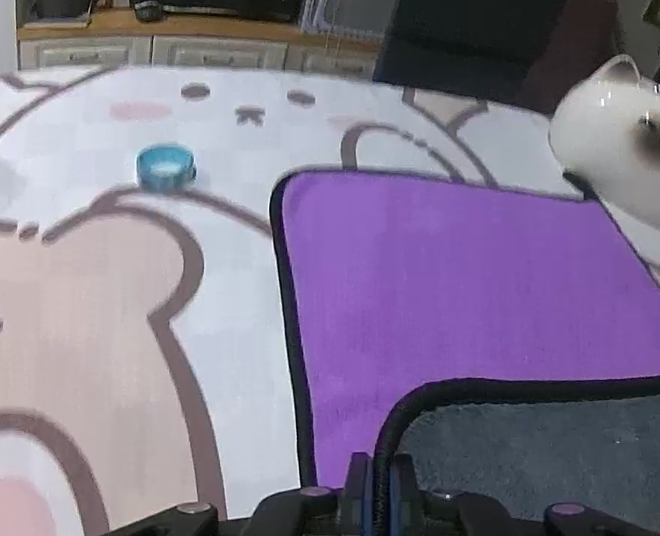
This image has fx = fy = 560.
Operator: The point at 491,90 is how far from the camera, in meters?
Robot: 1.230 meters
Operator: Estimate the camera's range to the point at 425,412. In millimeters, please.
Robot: 166 millimeters
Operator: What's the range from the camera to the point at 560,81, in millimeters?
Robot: 1898 millimeters
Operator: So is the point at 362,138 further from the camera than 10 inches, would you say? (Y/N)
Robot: Y
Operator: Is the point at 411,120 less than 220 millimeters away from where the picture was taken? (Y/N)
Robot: N
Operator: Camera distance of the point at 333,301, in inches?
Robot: 11.7 inches
